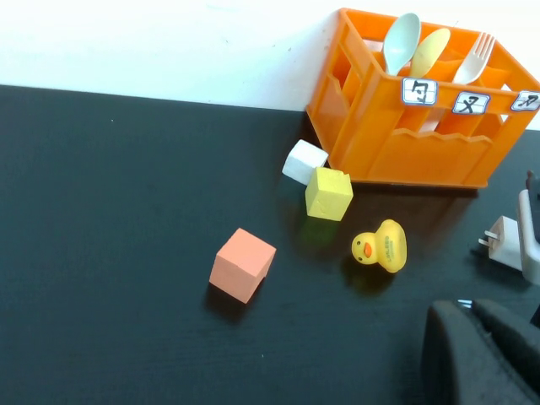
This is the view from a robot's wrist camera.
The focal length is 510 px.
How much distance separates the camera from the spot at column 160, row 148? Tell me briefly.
Approximately 54.1 cm.
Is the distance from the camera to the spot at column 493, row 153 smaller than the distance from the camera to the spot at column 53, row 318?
no
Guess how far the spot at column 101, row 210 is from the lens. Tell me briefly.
Estimated at 45.6 cm.
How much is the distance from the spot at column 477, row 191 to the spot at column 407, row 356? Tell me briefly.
Around 29.7 cm, point to point.
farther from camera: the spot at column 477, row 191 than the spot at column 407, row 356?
yes
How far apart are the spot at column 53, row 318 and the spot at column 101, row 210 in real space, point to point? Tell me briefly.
Looks like 11.6 cm.
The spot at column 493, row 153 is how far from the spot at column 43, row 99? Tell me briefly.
Somewhere around 50.4 cm.
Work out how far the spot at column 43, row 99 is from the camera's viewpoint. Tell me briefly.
Around 54.8 cm.
